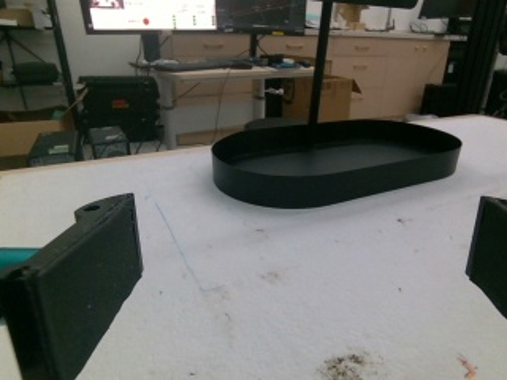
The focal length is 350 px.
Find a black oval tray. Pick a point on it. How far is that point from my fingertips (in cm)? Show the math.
Where the fingertips would meet: pixel (298, 212), depth ≈ 11.4 cm
Black oval tray: pixel (293, 167), depth ≈ 38.8 cm
Ahead = object depth − fingertip depth = 38.8 − 11.4 = 27.4 cm
Right of the fingertips ≈ 1.8 cm
Down from the fingertips ≈ -3.3 cm
Total distance = √(ahead² + right² + down²) = √(27.4² + 1.8² + (-3.3)²) = 27.7 cm
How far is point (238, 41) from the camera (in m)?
2.421
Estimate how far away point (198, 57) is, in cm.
236.4
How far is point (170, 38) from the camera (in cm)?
228.0
